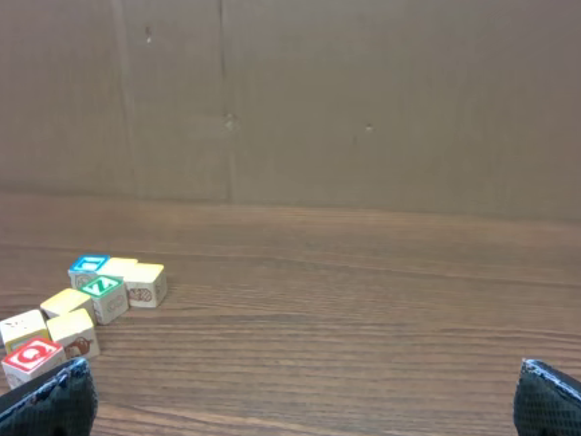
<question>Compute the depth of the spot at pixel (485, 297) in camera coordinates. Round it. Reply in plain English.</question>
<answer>Somewhere near 44 cm.</answer>
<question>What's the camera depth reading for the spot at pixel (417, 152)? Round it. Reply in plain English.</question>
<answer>Somewhere near 59 cm.</answer>
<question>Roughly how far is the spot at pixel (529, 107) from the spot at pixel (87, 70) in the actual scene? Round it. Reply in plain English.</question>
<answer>roughly 59 cm</answer>
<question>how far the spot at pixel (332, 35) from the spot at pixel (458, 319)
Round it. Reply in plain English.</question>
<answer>approx 37 cm</answer>
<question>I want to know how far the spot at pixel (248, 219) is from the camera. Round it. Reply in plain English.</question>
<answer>60 cm, roughly.</answer>
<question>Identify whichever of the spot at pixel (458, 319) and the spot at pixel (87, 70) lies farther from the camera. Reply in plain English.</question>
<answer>The spot at pixel (87, 70), it's more distant.</answer>
